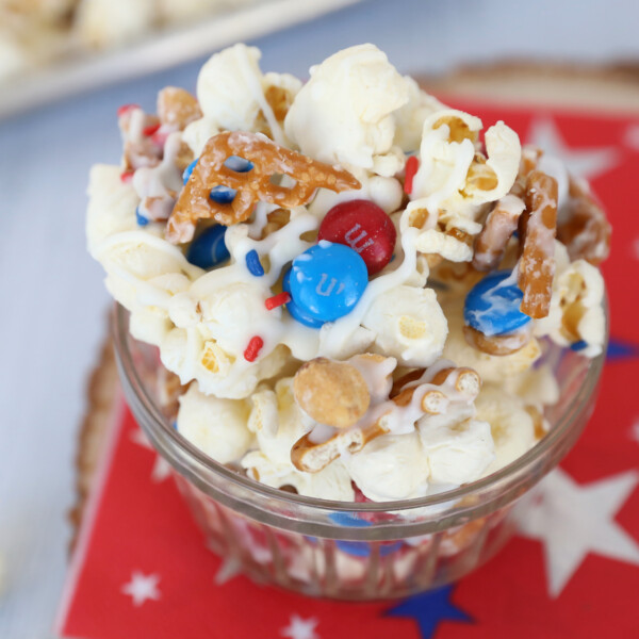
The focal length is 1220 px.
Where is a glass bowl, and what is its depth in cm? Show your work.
Location: (343, 526)
Opposite edges: (181, 492), (526, 492)
Size in the image = 526 − 181 = 345 px
Real size ≈ 6.4 cm
Depth = focal length × real size ÷ size in the image = 1220 × 6.4 ÷ 345 = 22.6 cm
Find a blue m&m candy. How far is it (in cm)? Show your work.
Location: (325, 283)
Opposite edges: (293, 316), (355, 251)
Size in the image = √((355 − 293)² + (316 − 251)²) = 90 px
Real size ≈ 1.4 cm
Depth = focal length × real size ÷ size in the image = 1220 × 1.4 ÷ 90 = 19.0 cm
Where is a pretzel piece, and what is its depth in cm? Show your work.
Location: (249, 182)
Opposite edges: (179, 199), (347, 171)
Size in the image = √((347 − 179)² + (199 − 171)²) = 170 px
Real size ≈ 2.8 cm
Depth = focal length × real size ÷ size in the image = 1220 × 2.8 ÷ 170 = 20.1 cm
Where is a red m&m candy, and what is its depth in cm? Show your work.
Location: (361, 231)
Opposite edges: (330, 210), (392, 252)
Size in the image = √((392 − 330)² + (252 − 210)²) = 75 px
Real size ≈ 1.2 cm
Depth = focal length × real size ÷ size in the image = 1220 × 1.2 ÷ 75 = 19.5 cm
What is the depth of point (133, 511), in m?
0.26
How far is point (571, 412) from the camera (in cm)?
22.3
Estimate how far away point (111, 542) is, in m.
0.26
